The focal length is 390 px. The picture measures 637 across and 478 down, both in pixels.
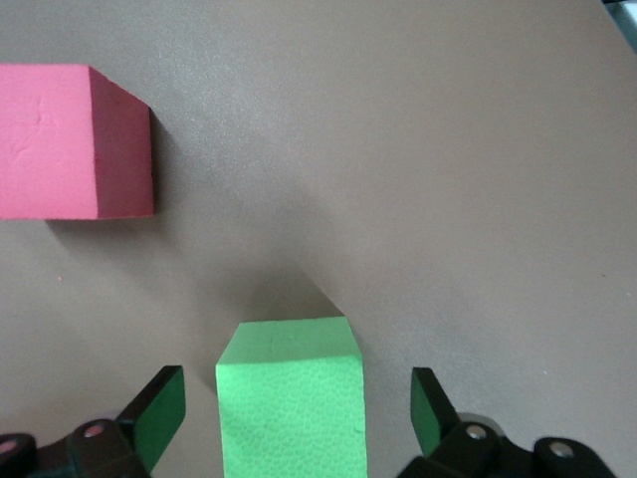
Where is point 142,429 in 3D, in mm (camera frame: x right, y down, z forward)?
(-55, 58, 118)

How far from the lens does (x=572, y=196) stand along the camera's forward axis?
221mm

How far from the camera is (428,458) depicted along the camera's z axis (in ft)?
0.292

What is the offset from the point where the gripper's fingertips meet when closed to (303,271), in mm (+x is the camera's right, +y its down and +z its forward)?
(0, -47, 52)

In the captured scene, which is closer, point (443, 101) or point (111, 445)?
point (111, 445)

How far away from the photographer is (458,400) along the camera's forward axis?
227 millimetres

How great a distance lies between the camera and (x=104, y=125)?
0.519 feet

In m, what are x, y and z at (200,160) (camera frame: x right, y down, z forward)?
(-0.065, -0.045, 0.208)

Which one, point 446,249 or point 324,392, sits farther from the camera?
point 446,249

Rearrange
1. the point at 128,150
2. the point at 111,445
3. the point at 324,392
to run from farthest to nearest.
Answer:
the point at 128,150 > the point at 324,392 > the point at 111,445

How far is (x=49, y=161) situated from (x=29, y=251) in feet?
0.284

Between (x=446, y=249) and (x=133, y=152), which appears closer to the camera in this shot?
(x=133, y=152)

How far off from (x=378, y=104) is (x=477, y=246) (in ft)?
0.320

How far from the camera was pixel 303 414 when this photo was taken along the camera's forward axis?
159mm

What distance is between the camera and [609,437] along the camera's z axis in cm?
23.4

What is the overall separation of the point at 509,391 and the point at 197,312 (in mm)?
188

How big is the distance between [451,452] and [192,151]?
0.597 ft

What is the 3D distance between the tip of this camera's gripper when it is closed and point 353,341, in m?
0.033

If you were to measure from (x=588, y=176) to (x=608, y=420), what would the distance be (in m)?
0.149

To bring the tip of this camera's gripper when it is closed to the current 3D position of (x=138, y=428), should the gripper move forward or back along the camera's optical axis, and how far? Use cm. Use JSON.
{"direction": "back", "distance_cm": 4.9}

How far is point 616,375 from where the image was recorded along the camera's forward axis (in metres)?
0.231

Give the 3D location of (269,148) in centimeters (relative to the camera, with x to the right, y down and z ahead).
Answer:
(-2.8, -5.1, 21.0)

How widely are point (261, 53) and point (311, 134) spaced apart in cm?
5.0

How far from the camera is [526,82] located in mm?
214

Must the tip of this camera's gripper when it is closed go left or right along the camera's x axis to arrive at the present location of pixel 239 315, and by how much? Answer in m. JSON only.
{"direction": "left", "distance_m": 0.036}

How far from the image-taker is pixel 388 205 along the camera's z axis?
21.6cm

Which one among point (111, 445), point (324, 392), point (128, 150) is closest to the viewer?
point (111, 445)
